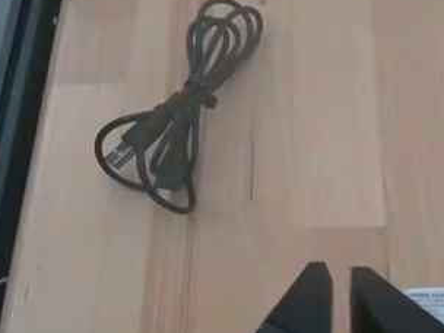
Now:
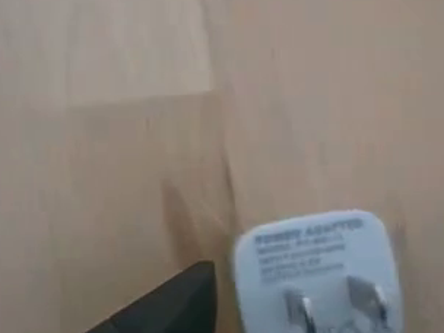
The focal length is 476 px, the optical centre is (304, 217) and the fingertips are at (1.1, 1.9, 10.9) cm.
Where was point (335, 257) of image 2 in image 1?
out of view
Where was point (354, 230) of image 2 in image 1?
out of view
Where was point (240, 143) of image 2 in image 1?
[397, 254]
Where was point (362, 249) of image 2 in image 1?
out of view
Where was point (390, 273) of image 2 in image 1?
out of view
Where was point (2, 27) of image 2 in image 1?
[285, 185]
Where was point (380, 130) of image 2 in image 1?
out of view
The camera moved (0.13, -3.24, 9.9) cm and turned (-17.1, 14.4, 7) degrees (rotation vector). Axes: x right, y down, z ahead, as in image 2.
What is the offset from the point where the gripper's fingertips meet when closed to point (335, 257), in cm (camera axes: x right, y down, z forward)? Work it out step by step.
Same point in image 1: out of view, so can't triangulate
Estimated depth ~ 9.2 cm
Right of the camera = (x - centre x) * depth / focal length = (335 - 304) * 9.2 / 476 = 0.6 cm
Down from the camera = (y - centre y) * depth / focal length = (257 - 217) * 9.2 / 476 = 0.8 cm
From the fingertips = (right, down, depth) - fingertips = (0.6, 0.8, 9.2) - (1.1, 1.9, 10.9) = (-0.5, -1.1, -1.7) cm
Would closing now pinch that exact spot? maybe
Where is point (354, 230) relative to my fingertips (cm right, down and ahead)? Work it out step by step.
Same point in image 1: out of view, so can't triangulate
Estimated depth ~ 9.3 cm
Right of the camera = (x - centre x) * depth / focal length = (354 - 304) * 9.3 / 476 = 1.0 cm
Down from the camera = (y - centre y) * depth / focal length = (230 - 217) * 9.3 / 476 = 0.3 cm
From the fingertips = (right, down, depth) - fingertips = (1.0, 0.3, 9.3) - (1.1, 1.9, 10.9) = (-0.1, -1.6, -1.6) cm
Would closing now pinch that exact spot? no
